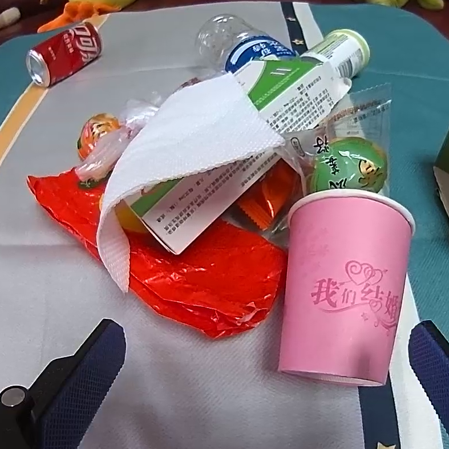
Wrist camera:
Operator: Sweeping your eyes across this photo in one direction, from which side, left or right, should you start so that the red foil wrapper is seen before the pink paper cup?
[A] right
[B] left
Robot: [B]
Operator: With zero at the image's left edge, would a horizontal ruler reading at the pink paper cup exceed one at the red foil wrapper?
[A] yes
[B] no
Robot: [A]
